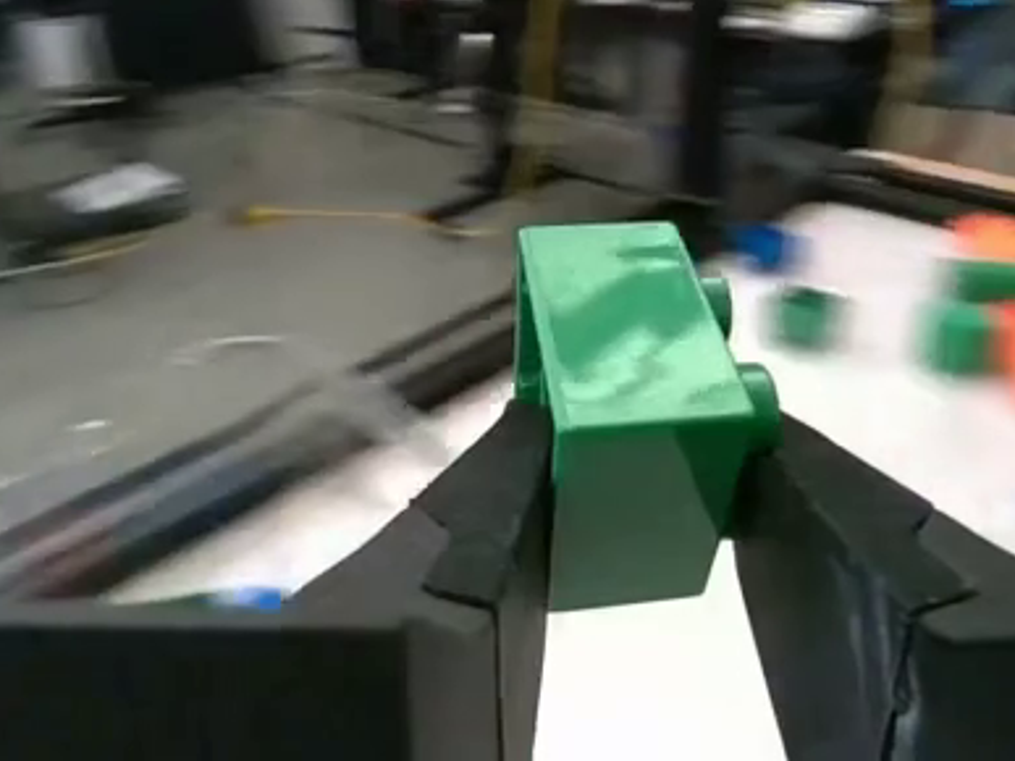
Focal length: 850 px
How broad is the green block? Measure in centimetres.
2.2 cm
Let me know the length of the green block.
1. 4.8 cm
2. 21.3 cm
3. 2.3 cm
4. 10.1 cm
1
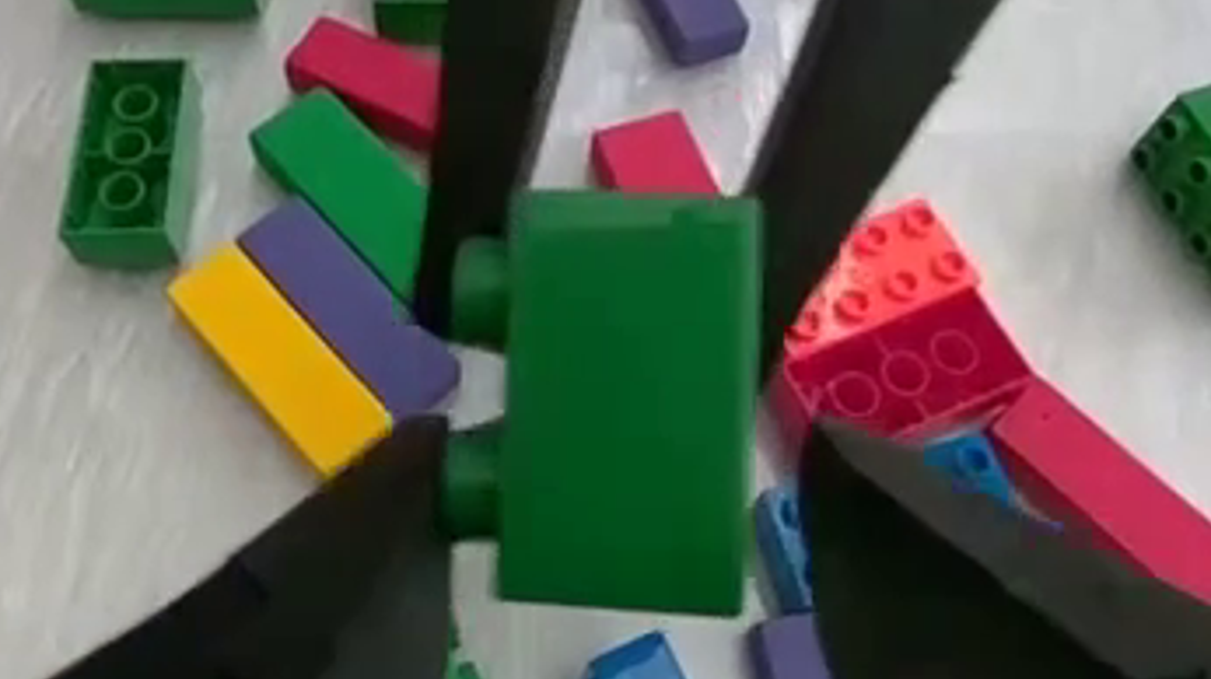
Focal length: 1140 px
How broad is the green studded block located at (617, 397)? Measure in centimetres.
2.0 cm
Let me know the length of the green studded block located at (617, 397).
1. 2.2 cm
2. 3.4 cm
2
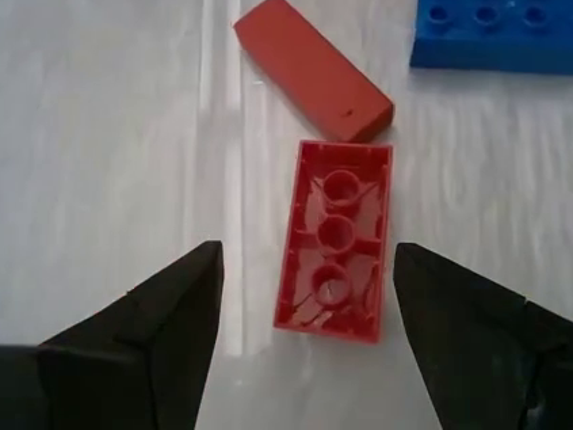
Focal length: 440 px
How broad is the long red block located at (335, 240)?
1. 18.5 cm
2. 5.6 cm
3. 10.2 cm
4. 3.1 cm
4
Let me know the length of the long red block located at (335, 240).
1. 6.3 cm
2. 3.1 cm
1
